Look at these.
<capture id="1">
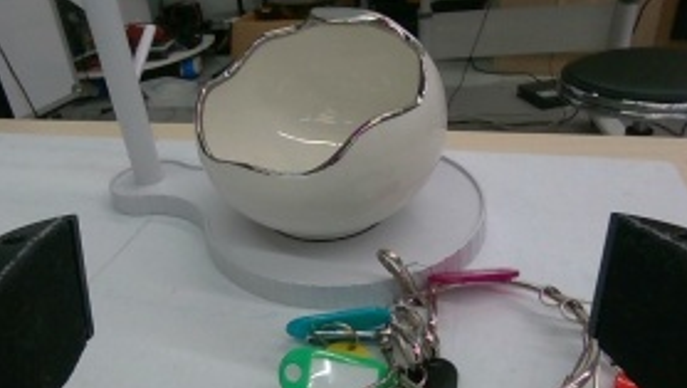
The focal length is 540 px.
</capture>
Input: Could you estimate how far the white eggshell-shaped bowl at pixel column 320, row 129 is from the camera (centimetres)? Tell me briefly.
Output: It's roughly 33.9 cm from the lens.
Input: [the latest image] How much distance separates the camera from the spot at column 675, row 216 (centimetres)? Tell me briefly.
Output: It's 32.5 cm away.
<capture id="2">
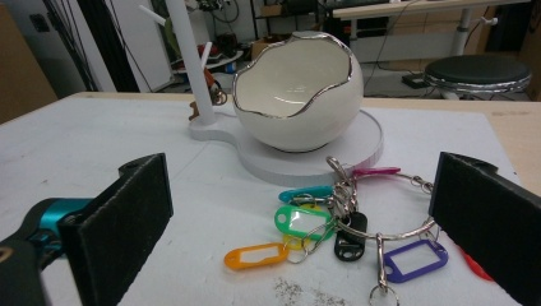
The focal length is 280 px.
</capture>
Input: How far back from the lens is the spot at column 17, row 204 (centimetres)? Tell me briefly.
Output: Looks like 30.4 cm.
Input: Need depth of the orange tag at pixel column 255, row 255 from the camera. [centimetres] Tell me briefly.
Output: It's 20.6 cm away.
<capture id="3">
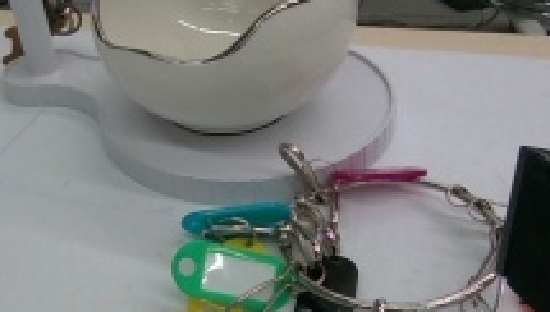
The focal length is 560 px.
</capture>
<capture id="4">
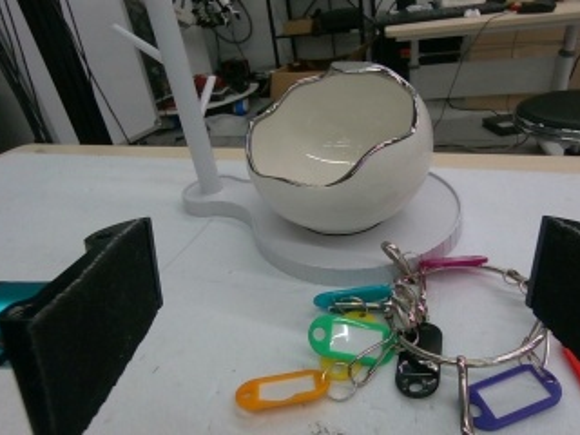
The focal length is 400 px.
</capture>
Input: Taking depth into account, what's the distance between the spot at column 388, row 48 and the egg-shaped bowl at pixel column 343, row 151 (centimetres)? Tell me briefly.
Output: 175.4 cm or so.
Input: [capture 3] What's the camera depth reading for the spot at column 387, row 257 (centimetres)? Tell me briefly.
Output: It's about 24.3 cm away.
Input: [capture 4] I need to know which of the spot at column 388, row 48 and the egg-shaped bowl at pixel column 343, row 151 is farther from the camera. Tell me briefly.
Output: The spot at column 388, row 48 sits farther back.
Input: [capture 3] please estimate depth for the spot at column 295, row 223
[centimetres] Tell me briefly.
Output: Its depth is about 24.1 cm.
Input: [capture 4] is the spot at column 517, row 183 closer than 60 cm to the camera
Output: Yep
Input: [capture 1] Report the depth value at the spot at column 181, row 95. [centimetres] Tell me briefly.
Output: Somewhere near 265.5 cm.
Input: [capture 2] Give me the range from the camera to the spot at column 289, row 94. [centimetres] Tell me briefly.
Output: It's 33.4 cm away.
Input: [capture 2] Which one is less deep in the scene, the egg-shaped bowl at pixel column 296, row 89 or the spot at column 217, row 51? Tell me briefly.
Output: The egg-shaped bowl at pixel column 296, row 89 is the nearer one.
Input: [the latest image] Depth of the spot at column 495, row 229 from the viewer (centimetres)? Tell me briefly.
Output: Maybe 29.2 cm.
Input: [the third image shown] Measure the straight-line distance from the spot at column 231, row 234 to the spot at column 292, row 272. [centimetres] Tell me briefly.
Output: Close to 3.4 cm.
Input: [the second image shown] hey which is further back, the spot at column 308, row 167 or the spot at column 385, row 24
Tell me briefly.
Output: I think the spot at column 385, row 24.
